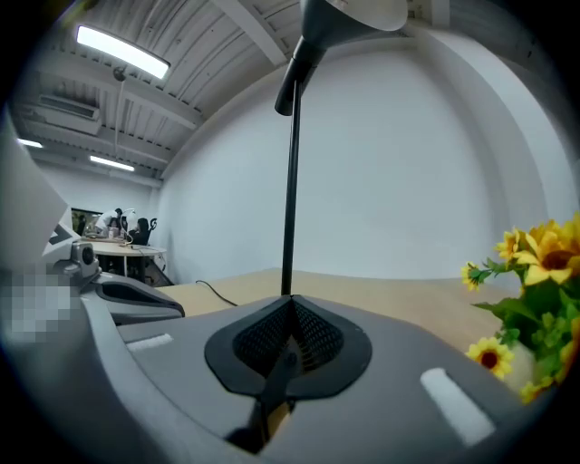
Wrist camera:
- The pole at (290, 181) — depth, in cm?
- 15.6 cm.
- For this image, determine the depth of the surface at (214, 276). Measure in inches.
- 48.0 in.
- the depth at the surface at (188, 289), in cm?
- 33.1 cm.
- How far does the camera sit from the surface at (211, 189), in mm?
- 1300 mm.
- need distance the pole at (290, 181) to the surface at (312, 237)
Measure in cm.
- 55.2 cm.
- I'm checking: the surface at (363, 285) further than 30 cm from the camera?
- Yep.
